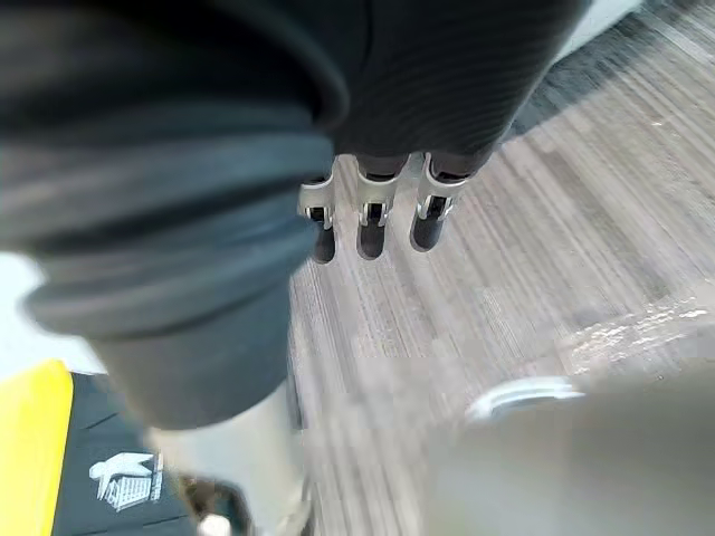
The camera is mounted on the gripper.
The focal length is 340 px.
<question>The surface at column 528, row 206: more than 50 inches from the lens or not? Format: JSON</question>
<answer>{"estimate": false}</answer>
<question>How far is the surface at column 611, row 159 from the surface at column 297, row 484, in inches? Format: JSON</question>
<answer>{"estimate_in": 28.4}</answer>
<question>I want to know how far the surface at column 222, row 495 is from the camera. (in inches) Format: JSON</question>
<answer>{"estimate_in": 2.5}</answer>
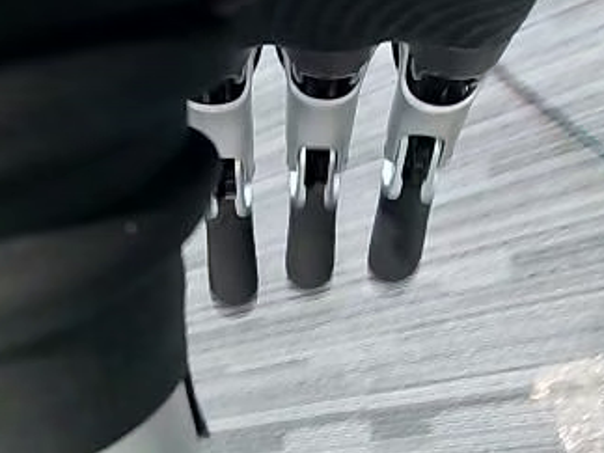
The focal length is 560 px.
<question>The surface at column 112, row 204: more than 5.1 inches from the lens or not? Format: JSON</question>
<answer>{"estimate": false}</answer>
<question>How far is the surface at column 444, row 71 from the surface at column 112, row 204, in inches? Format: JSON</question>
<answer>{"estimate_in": 2.9}</answer>
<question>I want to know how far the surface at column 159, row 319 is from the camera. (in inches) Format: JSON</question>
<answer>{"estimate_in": 2.5}</answer>
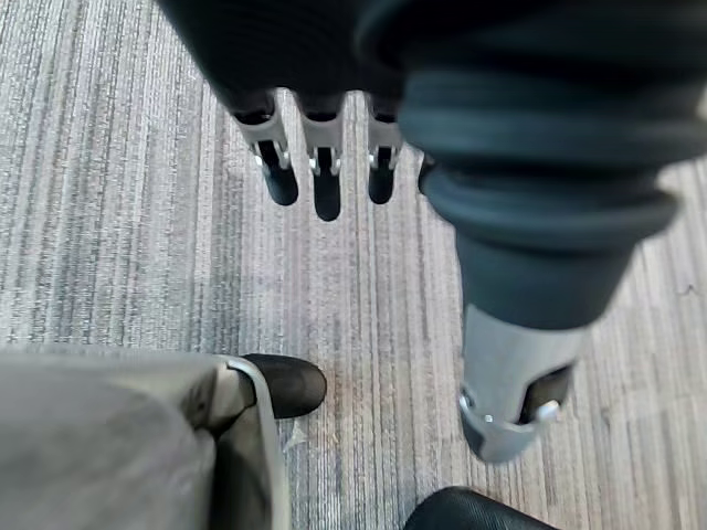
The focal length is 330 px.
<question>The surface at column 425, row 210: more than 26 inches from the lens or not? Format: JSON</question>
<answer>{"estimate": false}</answer>
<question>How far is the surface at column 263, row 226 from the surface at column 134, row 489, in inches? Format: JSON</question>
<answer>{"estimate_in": 13.8}</answer>
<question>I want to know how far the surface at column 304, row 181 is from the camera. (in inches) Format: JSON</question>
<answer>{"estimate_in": 17.2}</answer>
